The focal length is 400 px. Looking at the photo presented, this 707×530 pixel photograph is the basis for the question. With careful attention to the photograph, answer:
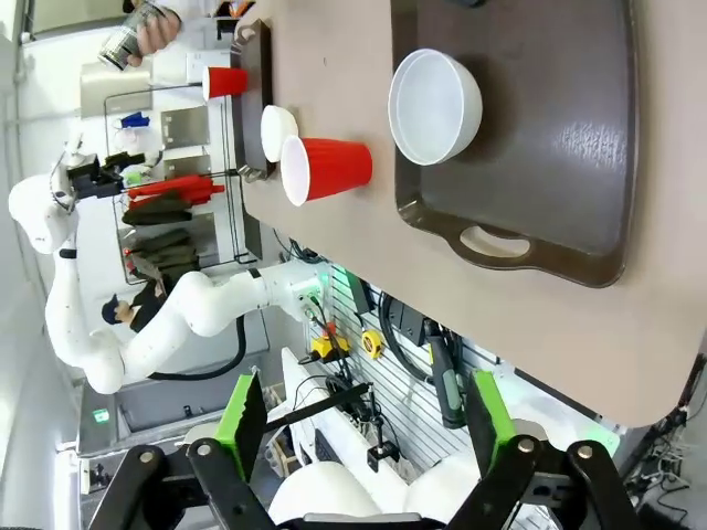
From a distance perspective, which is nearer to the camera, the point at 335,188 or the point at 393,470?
the point at 335,188

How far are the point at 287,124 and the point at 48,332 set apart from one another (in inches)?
172.62

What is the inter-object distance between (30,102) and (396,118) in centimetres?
432.3

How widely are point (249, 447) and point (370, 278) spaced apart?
52.4 centimetres

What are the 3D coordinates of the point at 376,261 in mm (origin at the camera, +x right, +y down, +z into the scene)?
(26, -19, 602)

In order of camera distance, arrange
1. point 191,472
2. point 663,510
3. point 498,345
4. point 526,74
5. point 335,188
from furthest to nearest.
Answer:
point 663,510 > point 335,188 > point 498,345 > point 526,74 > point 191,472

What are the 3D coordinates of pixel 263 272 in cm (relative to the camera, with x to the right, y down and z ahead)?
(-26.4, -0.5, 108.8)

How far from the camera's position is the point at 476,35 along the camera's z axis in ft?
1.099

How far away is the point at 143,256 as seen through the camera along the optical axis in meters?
3.914

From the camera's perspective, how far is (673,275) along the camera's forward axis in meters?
0.233

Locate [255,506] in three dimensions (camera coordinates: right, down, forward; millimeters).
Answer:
(-22, 50, 75)

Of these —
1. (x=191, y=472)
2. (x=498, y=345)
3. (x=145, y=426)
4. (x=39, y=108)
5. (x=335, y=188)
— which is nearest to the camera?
(x=191, y=472)

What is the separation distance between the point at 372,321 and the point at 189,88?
3641mm

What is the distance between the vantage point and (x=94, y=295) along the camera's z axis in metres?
3.814

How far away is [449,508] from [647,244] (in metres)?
0.359

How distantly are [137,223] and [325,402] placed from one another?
3781mm

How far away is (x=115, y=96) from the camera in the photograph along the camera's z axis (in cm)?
314.7

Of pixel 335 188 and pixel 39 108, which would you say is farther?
pixel 39 108

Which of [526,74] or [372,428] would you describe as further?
[372,428]

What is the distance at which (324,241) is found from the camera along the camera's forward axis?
751 mm

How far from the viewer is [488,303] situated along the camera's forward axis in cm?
41.8

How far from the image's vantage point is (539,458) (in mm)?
88

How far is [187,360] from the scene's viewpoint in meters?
4.469
